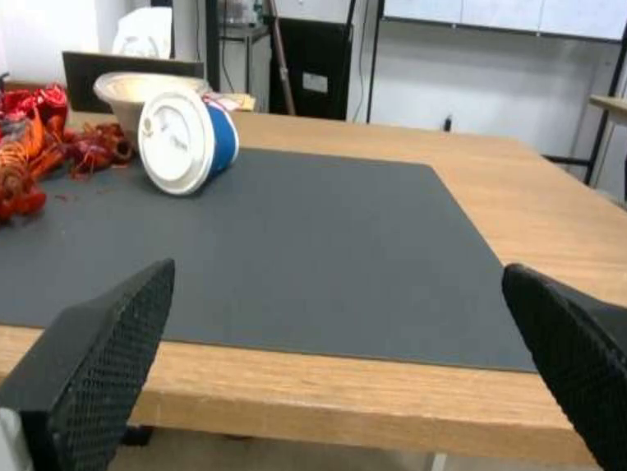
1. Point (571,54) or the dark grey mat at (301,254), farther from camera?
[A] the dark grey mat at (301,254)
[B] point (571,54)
B
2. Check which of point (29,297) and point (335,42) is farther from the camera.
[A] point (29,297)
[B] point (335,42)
B
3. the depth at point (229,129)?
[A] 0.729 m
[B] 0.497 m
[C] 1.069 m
B
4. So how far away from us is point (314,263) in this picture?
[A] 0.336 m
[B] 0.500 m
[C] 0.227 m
A
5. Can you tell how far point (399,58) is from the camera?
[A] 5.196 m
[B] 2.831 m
B
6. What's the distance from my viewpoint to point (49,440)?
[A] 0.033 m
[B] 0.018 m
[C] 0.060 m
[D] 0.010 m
C
